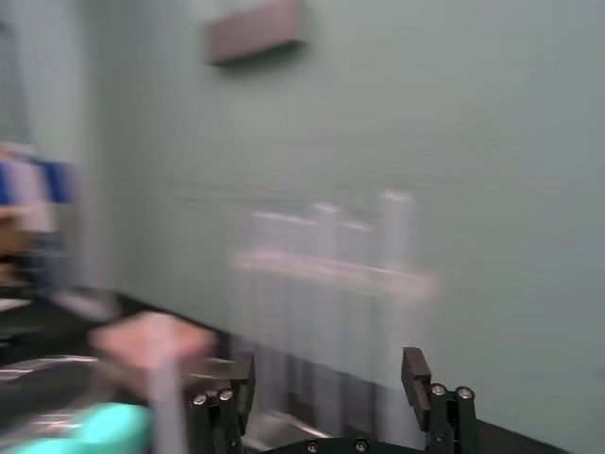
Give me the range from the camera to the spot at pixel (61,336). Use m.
0.580 m.
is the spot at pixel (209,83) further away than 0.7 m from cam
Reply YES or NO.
YES.
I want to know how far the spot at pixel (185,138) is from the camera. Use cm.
99.4 cm.
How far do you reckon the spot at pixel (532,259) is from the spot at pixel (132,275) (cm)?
120.7 cm.
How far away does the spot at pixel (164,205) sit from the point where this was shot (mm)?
1110 mm.
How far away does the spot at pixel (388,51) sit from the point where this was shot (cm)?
63.4 cm.
